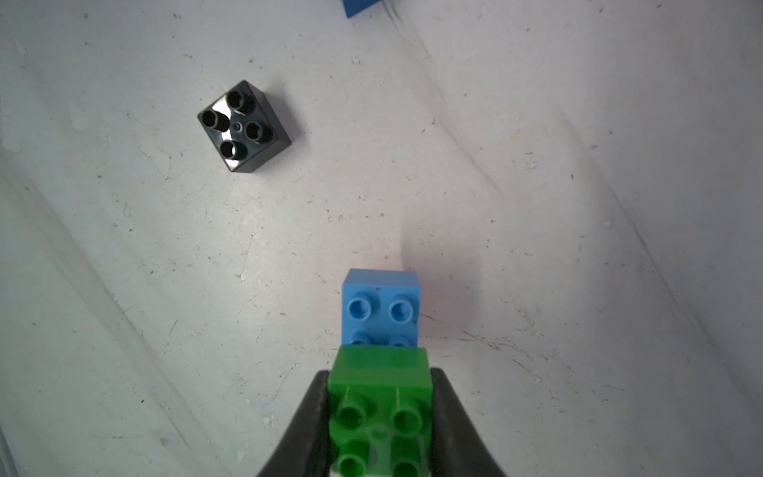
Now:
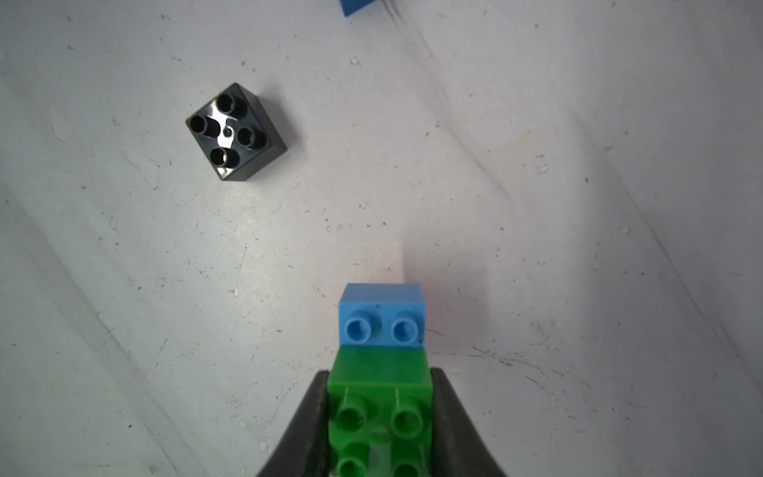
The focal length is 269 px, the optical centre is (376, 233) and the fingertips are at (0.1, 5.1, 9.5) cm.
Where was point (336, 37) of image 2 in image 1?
[339, 37]
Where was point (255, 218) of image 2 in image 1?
[261, 208]
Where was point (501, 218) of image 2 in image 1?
[491, 211]
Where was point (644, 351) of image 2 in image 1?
[623, 337]
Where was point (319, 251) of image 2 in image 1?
[320, 239]
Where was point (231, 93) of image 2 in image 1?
[240, 90]
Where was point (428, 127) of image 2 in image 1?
[424, 124]
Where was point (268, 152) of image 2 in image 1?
[274, 145]
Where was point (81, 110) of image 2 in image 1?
[98, 104]
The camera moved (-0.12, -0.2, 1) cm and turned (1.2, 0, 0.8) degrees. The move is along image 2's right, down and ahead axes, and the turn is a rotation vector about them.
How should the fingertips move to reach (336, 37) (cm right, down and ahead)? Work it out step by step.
Match in image 1: (339, 37)
Lens distortion: small
Corrected for the turn = (339, 37) rotated by (-1.2, 0, -0.8) degrees = (337, 46)
Parallax in y = 46 − 37 = 9 px, too small to triangulate
Depth ≈ 13.7 cm
Right of the camera ≈ -2.1 cm
Down from the camera ≈ -9.3 cm
Offset = (right, down, depth) − fingertips = (-2.1, -9.3, 13.7) − (0.1, 5.1, 9.5) = (-2.2, -14.4, 4.2) cm
Between the fingers? no
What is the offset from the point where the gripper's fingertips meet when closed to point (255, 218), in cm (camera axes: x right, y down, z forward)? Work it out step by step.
Match in image 1: (261, 208)
Lens distortion: small
Corrected for the turn = (261, 208) rotated by (-1.2, 0, -0.8) degrees = (261, 215)
Parallax in x = 261 − 255 = 6 px, too small to triangulate
Depth ≈ 15.3 cm
Right of the camera = (x − centre x) × depth / focal length = (255 − 376) × 15.3 / 269 = -6.9 cm
Down from the camera = (y − centre y) × depth / focal length = (218 − 233) × 15.3 / 269 = -0.9 cm
Offset = (right, down, depth) − fingertips = (-6.9, -0.9, 15.3) − (0.1, 5.1, 9.5) = (-7.0, -6.0, 5.8) cm
Between the fingers? no
